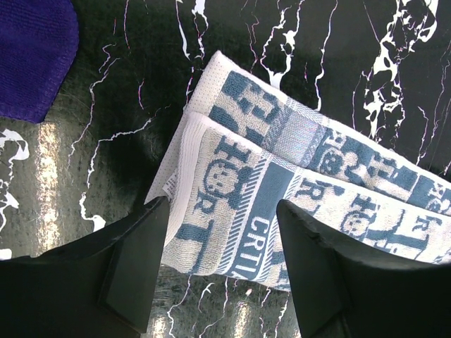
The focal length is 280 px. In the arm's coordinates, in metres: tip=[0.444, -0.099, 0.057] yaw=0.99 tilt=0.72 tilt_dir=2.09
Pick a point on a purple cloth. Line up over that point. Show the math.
Purple cloth: pixel (38, 28)
Spot straight below the gripper: (205, 190)
Gap right in the image ≈ -0.080 m
Gap up in the image ≈ 0.087 m
Image right, in the arm's axes = (cos(yaw), sin(yaw)) = (cos(0.99), sin(0.99)) = (0.549, 0.836)
Image up, in the arm's axes = (-sin(yaw), cos(yaw)) = (-0.836, 0.549)
Move = gap right × image right + gap up × image up = -0.080 × (0.549, 0.836) + 0.087 × (-0.836, 0.549) = (-0.117, -0.019) m
New position = tip + move = (0.444, -0.099) + (-0.117, -0.019) = (0.327, -0.118) m
Distance to move = √((-0.117)² + (-0.019)²) = 0.119 m
Already lined up (within 0.02 m)? 0.119 ≥ 0.02, so no
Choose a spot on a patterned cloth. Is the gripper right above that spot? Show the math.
Patterned cloth: pixel (293, 154)
Spot straight below the gripper: (205, 190)
Gap right in the image ≈ 0.070 m
Gap up in the image ≈ 0.019 m
Image right, in the arm's axes = (cos(yaw), sin(yaw)) = (cos(0.99), sin(0.99)) = (0.549, 0.836)
Image up, in the arm's axes = (-sin(yaw), cos(yaw)) = (-0.836, 0.549)
Move = gap right × image right + gap up × image up = 0.070 × (0.549, 0.836) + 0.019 × (-0.836, 0.549) = (0.023, 0.069) m
New position = tip + move = (0.444, -0.099) + (0.023, 0.069) = (0.467, -0.030) m
Distance to move = √(0.023² + 0.069²) = 0.073 m
Lined up (within 0.02 m)? 0.073 ≥ 0.02, so no
